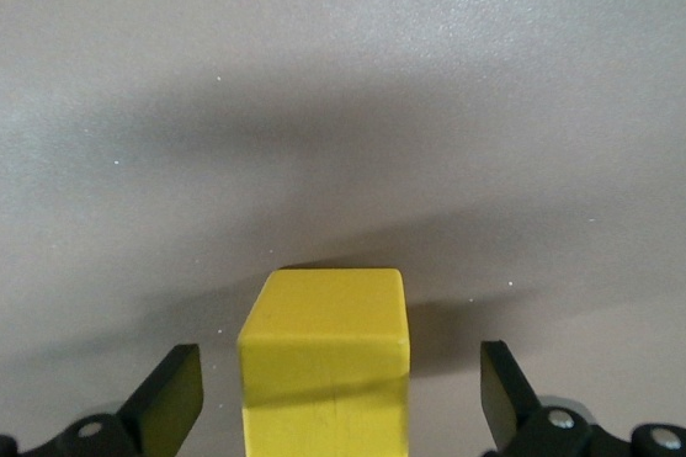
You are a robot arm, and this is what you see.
How would you describe where the yellow block is, relative to the fingers, on all three gripper axes? Answer in a sentence.
0.003 metres to the left, 0.013 metres up and 0.024 metres back to get there.
